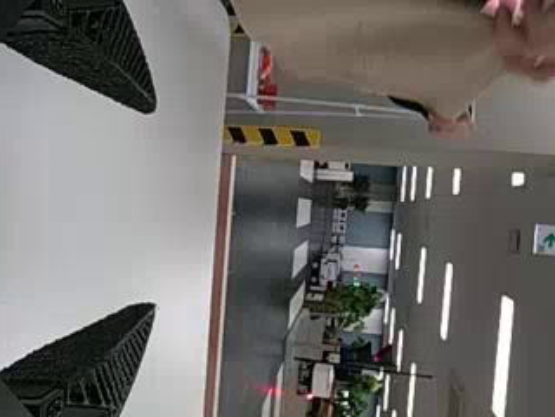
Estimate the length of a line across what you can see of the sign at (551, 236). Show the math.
Real size ≈ 21.3 cm
Edges: (550, 254), (552, 226)
Size in pixels = √((552 − 550)² + (254 − 226)²) = 28 px
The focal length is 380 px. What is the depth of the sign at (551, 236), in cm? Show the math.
Distance = focal length × real size / size in pixels = 380 × 21.3 / 28 = 289.1 cm
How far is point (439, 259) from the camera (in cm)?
728.7
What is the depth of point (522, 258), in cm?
368.2
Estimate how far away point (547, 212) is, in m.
3.270
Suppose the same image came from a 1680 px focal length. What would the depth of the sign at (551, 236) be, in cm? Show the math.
Distance = focal length × real size / size in pixels = 1680 × 21.3 / 28 = 1278.0 cm
